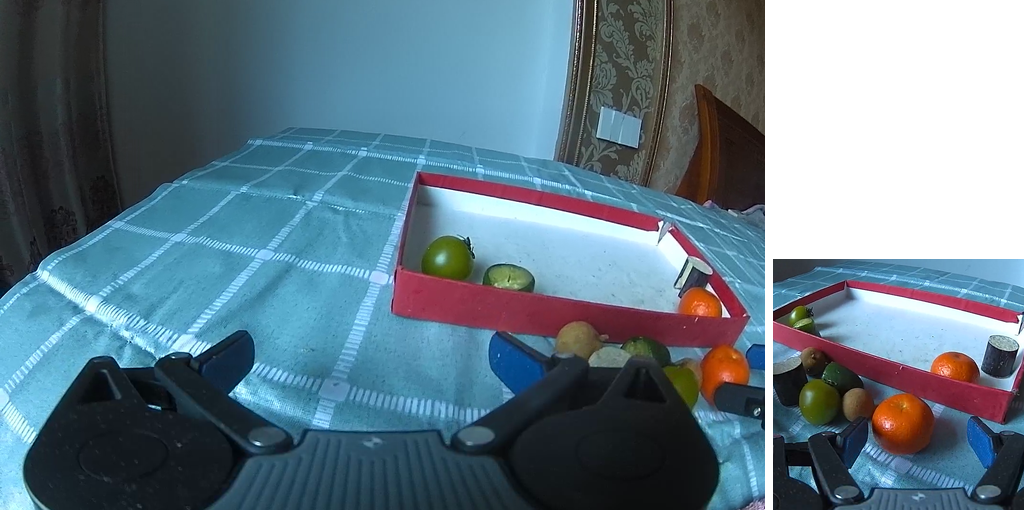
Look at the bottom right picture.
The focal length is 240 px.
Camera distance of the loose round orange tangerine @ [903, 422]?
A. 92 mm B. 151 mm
B
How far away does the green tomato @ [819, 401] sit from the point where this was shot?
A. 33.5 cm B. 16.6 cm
B
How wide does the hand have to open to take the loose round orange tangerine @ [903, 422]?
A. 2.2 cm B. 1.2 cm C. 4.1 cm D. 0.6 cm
C
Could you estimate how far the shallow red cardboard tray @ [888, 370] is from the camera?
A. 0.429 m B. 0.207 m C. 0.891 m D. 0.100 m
B
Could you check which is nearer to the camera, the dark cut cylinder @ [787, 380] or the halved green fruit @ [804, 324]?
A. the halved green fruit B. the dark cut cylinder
B
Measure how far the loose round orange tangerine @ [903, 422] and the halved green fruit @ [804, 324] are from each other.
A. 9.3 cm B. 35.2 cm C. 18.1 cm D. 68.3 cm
C
